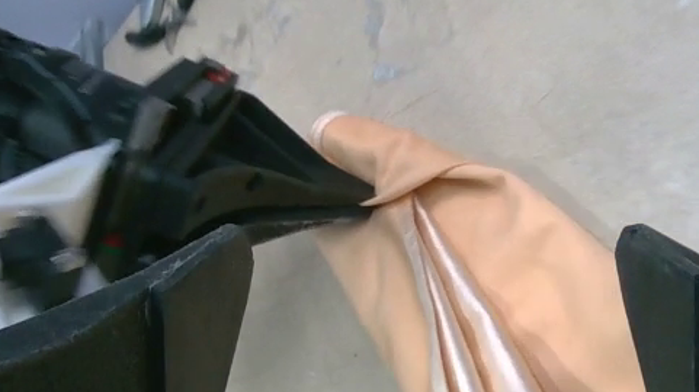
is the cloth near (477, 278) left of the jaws nope
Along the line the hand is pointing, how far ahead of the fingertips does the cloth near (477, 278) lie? around 4.6 centimetres
